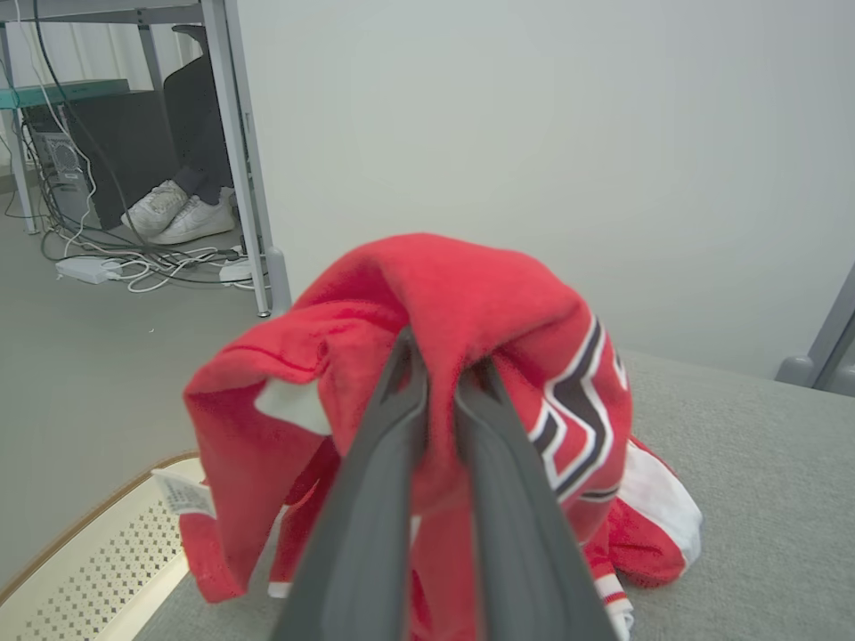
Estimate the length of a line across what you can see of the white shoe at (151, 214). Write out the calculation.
Actual size ≈ 19.7 cm
Opposite edges: (136, 230), (178, 187)
Apparent size = √((178 − 136)² + (230 − 187)²) = 60 px
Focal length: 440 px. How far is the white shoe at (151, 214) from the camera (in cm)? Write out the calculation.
Distance from the camera = focal length × actual size ÷ apparent size = 440 × 19.7 ÷ 60 = 144.5 cm
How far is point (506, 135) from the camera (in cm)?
65.3
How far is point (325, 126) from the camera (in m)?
0.758
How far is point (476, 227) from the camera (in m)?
0.739
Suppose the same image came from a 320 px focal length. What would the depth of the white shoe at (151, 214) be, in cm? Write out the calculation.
Distance from the camera = focal length × actual size ÷ apparent size = 320 × 19.7 ÷ 60 = 105.1 cm
